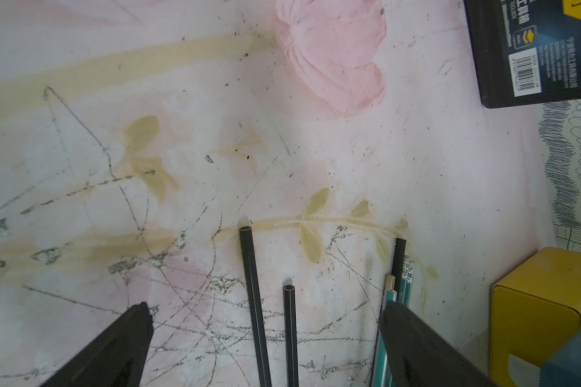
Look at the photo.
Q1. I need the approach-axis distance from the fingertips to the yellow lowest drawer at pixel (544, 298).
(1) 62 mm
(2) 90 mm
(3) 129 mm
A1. 3

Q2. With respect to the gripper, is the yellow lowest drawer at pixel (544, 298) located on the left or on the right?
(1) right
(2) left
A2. 1

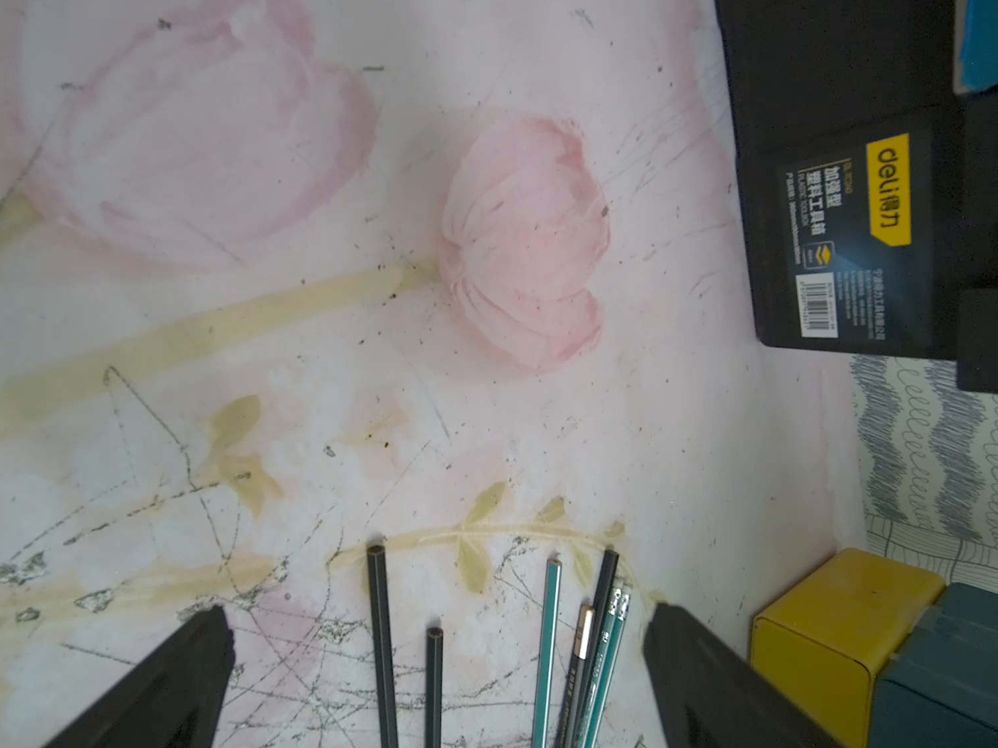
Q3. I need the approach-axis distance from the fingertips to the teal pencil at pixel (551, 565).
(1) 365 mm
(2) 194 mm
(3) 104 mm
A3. 3

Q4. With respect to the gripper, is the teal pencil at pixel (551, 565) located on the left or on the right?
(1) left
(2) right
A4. 2

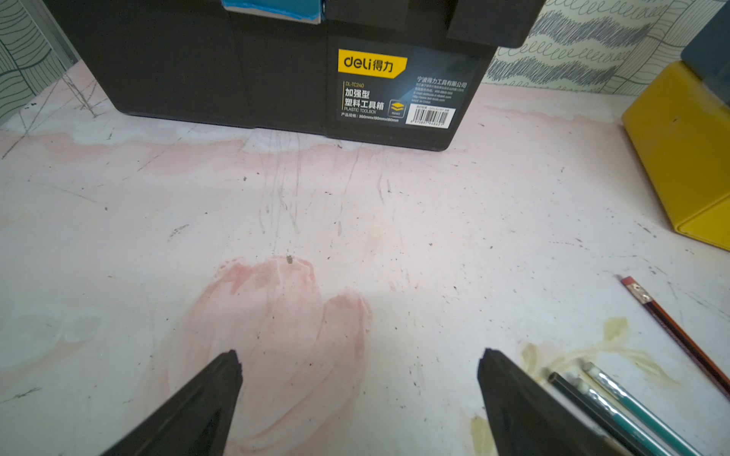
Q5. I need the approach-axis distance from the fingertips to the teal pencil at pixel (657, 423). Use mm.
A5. 17 mm

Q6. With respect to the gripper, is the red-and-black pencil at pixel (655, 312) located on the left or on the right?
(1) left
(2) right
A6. 2

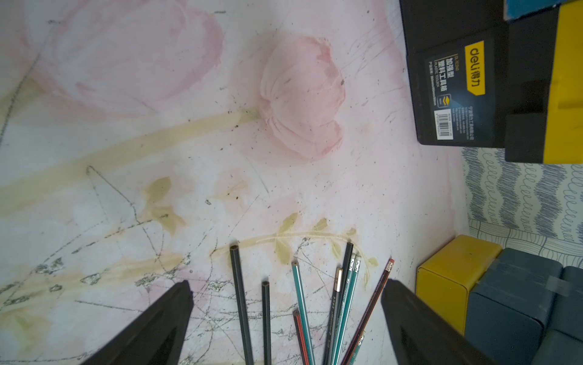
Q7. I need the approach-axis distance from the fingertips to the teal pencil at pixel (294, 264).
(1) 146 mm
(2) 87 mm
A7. 2

